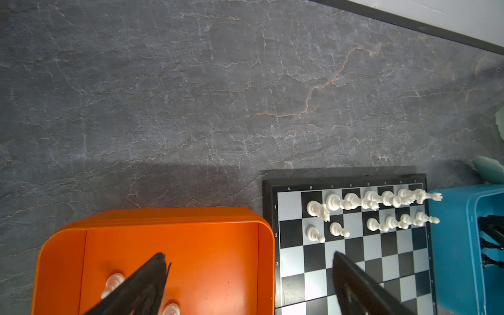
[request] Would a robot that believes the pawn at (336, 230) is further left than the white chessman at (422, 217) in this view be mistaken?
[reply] No.
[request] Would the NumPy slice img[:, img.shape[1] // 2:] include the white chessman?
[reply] Yes.
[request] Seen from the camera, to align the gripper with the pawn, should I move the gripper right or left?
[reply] Right.
